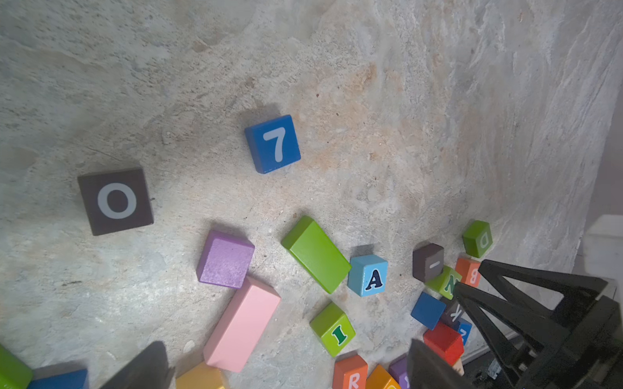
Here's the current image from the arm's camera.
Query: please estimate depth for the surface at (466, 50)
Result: About 269 millimeters.
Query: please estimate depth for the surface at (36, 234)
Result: About 122 millimeters.
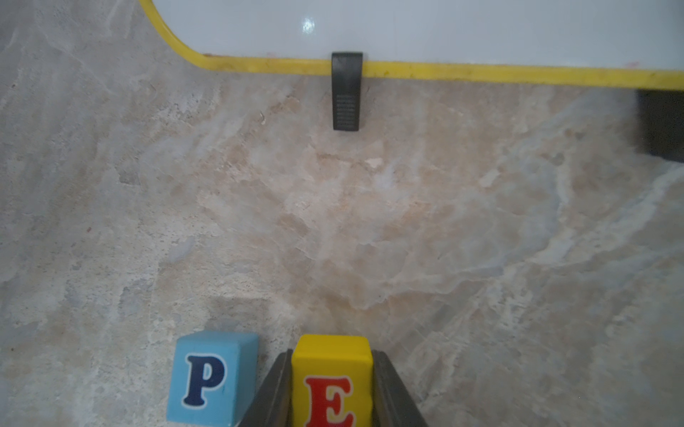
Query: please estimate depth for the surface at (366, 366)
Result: About 79 millimeters.
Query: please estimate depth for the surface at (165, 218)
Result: About 135 millimeters.
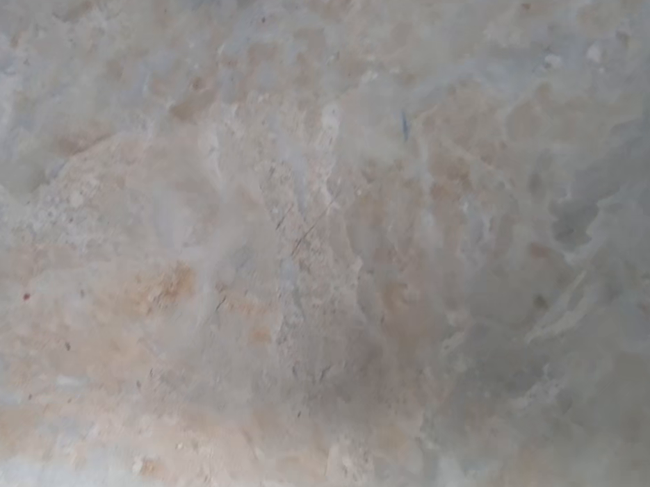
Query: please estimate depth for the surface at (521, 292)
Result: About 192 millimeters.
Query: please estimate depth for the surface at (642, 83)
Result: About 212 millimeters.
